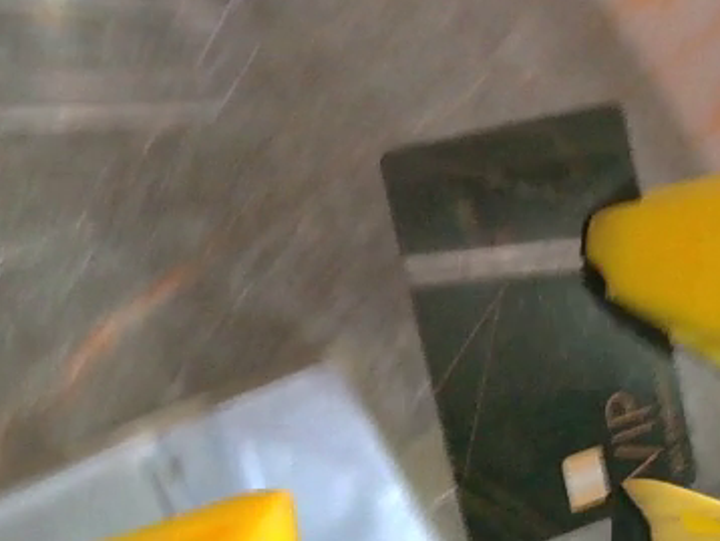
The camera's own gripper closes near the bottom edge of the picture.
<question>Is the dark card at (517, 330) within a radius of 51 millimeters around the gripper fingertips?
A: No B: Yes</question>
<answer>A: No</answer>
